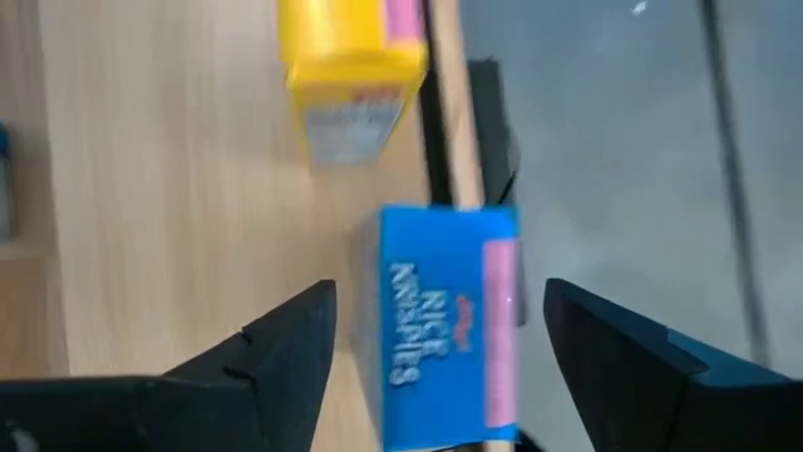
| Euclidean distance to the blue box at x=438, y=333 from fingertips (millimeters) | 16 |
